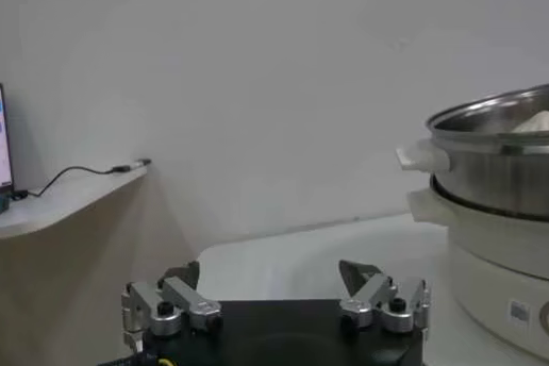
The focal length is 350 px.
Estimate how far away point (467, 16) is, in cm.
62.0
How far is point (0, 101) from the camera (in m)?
0.778
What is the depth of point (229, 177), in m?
0.775
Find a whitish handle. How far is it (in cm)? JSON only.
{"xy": [420, 156], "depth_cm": 37.2}
